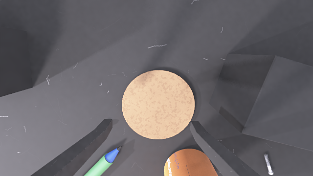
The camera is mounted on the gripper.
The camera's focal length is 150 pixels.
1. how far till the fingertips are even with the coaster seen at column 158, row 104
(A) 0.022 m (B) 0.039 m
B
